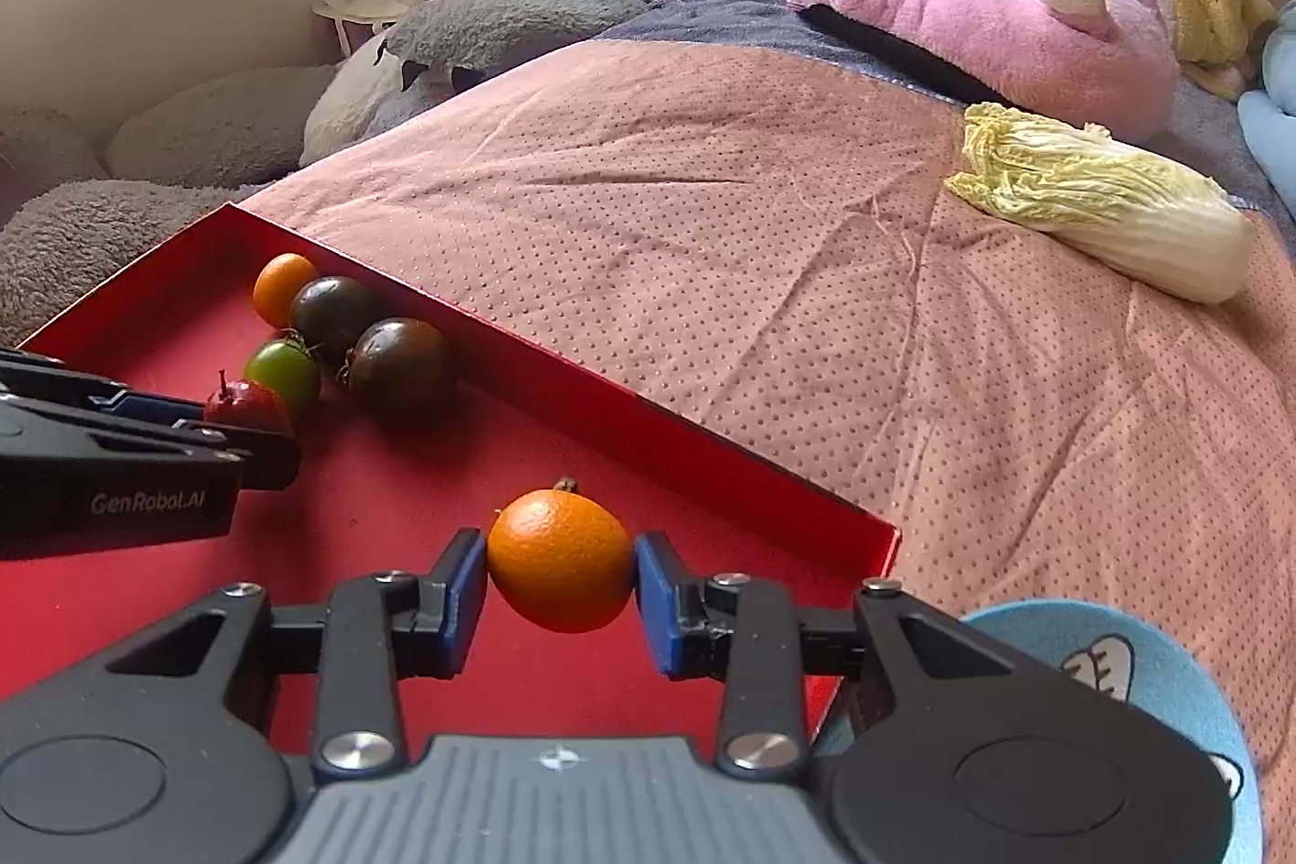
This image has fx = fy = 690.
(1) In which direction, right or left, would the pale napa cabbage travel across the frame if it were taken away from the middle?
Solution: right
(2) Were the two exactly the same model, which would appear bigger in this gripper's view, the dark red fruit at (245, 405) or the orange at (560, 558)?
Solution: the orange
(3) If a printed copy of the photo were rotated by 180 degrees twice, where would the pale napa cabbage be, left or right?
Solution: right
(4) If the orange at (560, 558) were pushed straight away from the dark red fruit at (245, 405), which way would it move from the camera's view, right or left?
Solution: right
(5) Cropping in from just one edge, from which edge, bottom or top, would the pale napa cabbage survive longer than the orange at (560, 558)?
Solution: bottom
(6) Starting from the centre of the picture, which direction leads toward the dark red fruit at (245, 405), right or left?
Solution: left
